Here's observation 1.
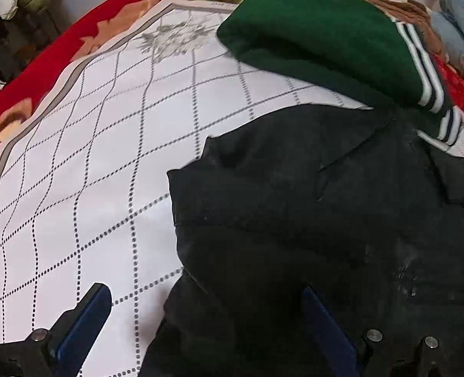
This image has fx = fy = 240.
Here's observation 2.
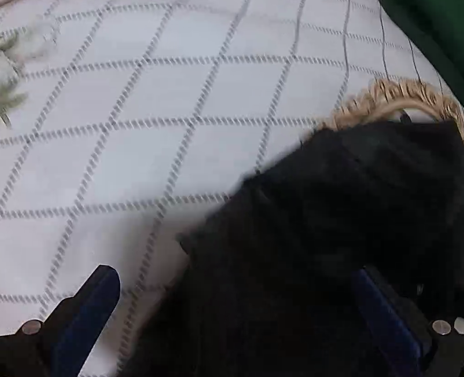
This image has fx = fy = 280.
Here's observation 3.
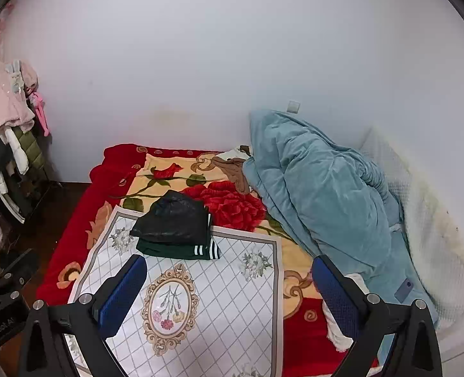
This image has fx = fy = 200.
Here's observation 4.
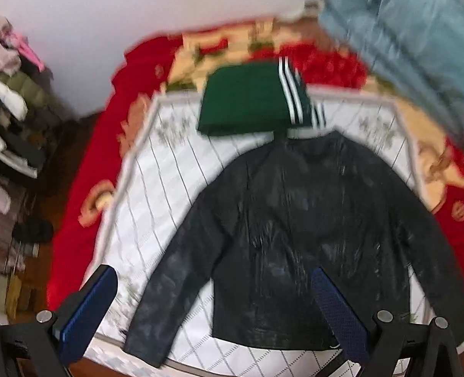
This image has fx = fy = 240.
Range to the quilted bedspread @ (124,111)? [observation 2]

The depth is 0.18 metres.

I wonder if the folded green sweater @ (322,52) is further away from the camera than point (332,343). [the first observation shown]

Yes

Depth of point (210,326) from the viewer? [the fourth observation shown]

0.41 metres from the camera.

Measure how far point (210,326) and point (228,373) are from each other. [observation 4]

That's roughly 0.11 metres.

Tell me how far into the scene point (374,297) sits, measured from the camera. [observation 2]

The camera is 0.09 metres from point (374,297).

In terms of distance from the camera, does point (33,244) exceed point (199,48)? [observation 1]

No

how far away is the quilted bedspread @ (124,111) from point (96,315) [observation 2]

That's roughly 0.14 metres.

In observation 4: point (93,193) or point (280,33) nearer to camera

Point (93,193) is closer.

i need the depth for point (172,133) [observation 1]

Approximately 0.23 metres.

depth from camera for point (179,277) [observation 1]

Close to 0.16 metres.

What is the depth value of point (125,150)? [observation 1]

0.22 metres from the camera.

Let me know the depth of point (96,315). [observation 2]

Looks like 0.08 metres.

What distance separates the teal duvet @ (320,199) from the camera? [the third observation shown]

Somewhere near 1.00 metres.

